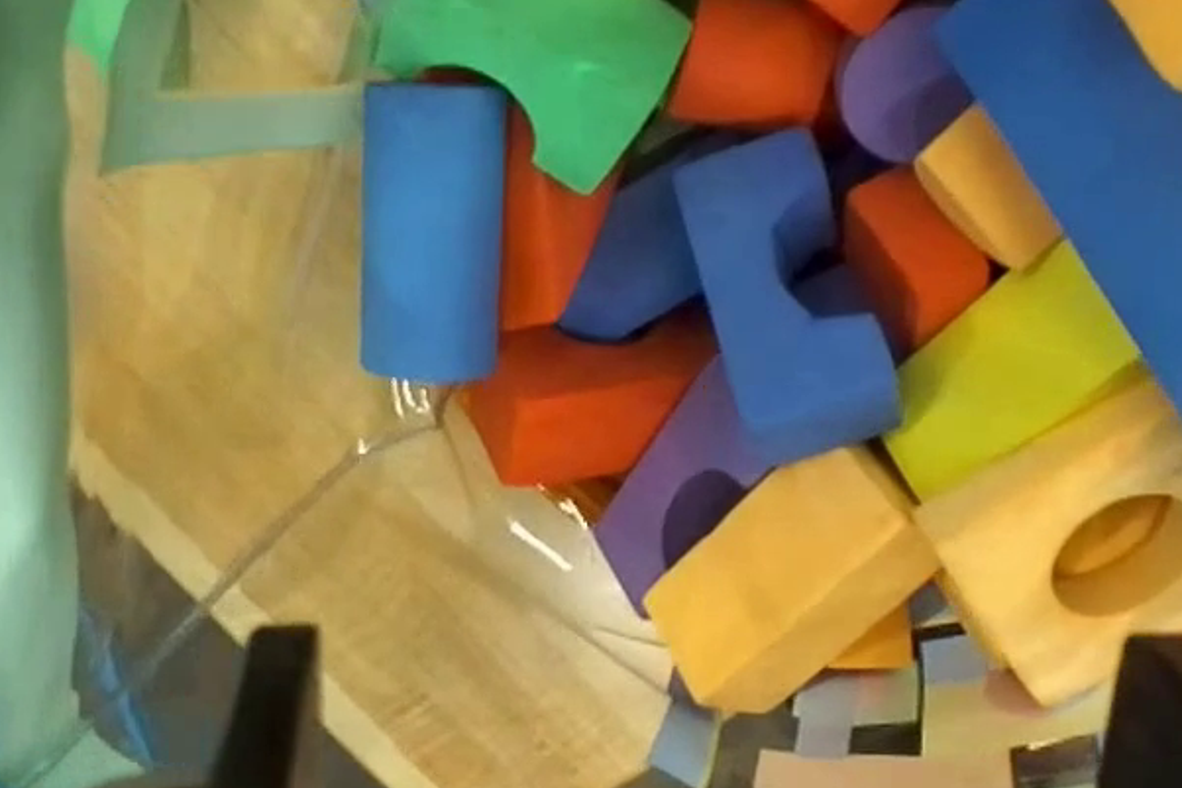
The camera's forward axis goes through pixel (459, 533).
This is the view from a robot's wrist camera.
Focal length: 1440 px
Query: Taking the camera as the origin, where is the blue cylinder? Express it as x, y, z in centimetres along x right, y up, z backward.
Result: (-0.6, 7.8, -38.0)
